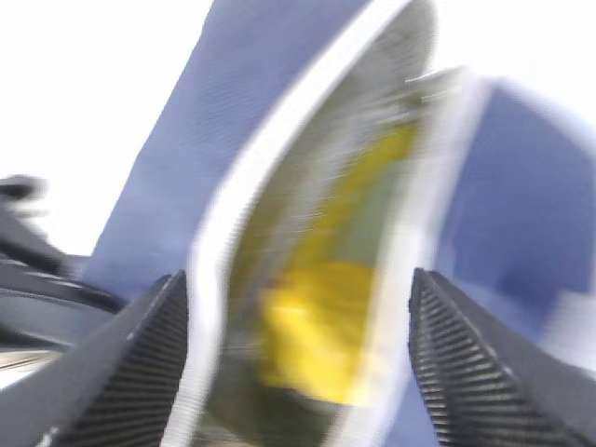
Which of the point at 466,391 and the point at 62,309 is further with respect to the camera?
the point at 62,309

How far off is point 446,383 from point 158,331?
0.062m

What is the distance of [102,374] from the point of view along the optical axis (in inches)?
2.93

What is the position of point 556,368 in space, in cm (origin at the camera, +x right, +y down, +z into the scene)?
(4.2, 2.7, 7.6)

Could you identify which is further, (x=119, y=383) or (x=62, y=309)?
(x=62, y=309)

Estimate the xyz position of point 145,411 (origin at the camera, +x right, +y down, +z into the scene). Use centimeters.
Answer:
(-3.1, 4.1, 9.3)

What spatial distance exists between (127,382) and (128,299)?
0.250 ft

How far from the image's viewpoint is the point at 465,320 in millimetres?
90

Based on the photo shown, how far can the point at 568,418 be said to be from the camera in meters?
0.060

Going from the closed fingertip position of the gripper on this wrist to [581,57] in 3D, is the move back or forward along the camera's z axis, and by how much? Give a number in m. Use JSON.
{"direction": "forward", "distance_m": 0.130}

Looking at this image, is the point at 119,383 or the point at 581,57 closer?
the point at 119,383

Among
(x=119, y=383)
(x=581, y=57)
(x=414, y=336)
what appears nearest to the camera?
(x=119, y=383)

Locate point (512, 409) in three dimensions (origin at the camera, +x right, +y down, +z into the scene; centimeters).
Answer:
(3.2, 3.0, 6.8)

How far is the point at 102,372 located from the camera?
0.075 metres

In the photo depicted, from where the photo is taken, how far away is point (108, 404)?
0.246 feet

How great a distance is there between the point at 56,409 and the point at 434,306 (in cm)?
7.4

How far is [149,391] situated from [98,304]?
65 millimetres

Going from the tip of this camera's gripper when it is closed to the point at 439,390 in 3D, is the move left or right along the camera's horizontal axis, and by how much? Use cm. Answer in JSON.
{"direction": "right", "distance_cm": 3.1}

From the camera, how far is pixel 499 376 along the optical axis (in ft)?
0.241

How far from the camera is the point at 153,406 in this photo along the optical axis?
9.7cm

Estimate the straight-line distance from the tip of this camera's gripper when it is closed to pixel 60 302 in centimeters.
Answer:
7.9

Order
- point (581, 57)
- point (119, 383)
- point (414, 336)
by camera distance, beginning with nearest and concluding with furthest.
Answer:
point (119, 383), point (414, 336), point (581, 57)

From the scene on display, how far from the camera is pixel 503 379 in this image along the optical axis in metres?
0.073

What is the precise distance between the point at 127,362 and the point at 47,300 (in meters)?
0.079

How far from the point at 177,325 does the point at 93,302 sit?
5.4 centimetres

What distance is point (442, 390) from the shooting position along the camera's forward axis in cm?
9.9

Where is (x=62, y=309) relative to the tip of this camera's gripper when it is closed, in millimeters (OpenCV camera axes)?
(-75, 8, 26)
